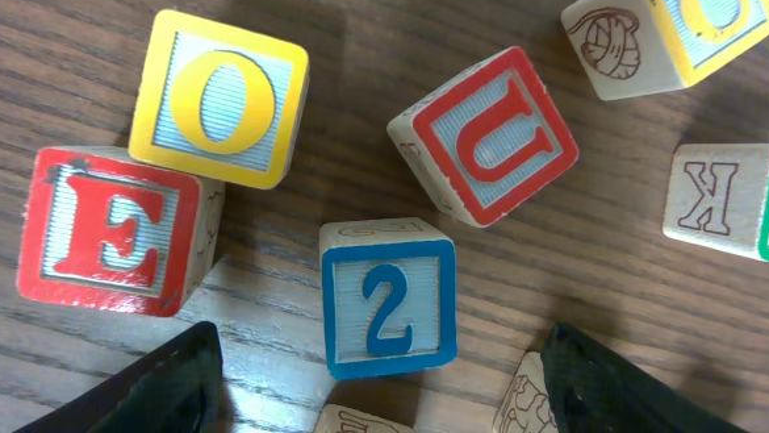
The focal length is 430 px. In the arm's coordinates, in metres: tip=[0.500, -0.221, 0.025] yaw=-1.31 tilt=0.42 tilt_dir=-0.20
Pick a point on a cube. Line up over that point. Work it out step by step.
Cube: pixel (122, 216)
Going straight down, the gripper lands at: (375, 348)
Offset right in the image ≈ -0.050 m
Offset up in the image ≈ 0.030 m
Image right, in the arm's axes = (cos(yaw), sin(yaw)) = (cos(-1.31), sin(-1.31)) = (0.258, -0.966)
Image up, in the arm's axes = (-sin(yaw), cos(yaw)) = (0.966, 0.258)
Move = offset right * image right + offset up * image up = -0.050 * (0.258, -0.966) + 0.030 * (0.966, 0.258) = (0.016, 0.056) m
New position = tip + move = (0.500, -0.221) + (0.016, 0.056) = (0.516, -0.165) m
Length of the move = sqrt(0.016^2 + 0.056^2) = 0.058 m
Lined up before the move (within 0.02 m)? 0.058 >= 0.02, so no
